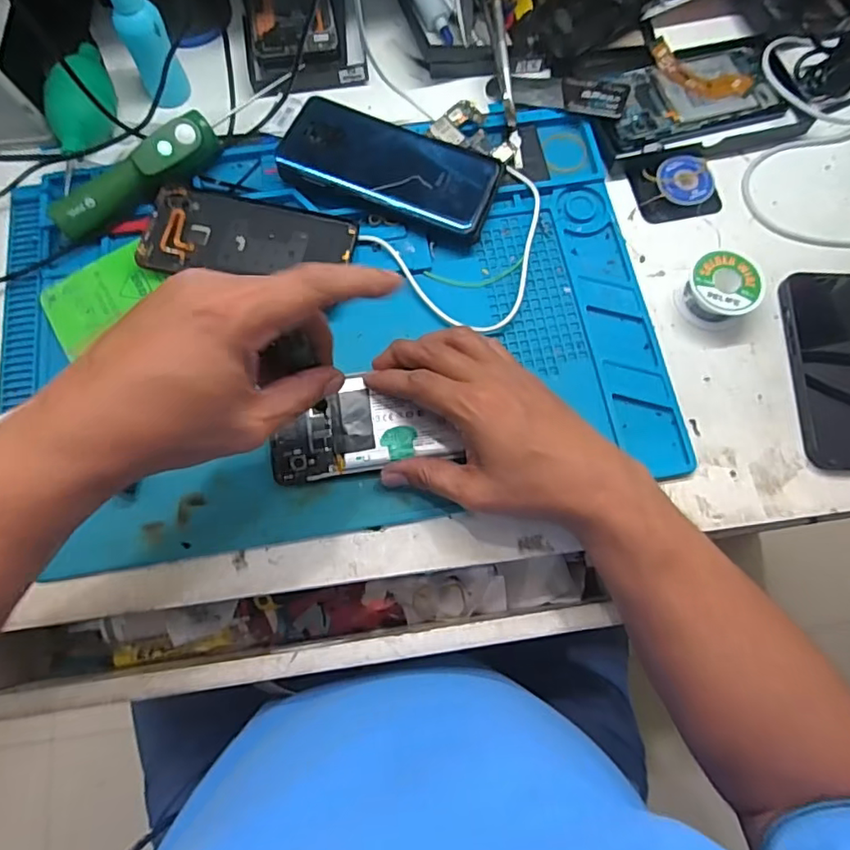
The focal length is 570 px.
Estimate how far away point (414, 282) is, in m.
0.43
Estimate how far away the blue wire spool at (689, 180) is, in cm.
46.0
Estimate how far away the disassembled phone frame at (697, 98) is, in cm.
48.2
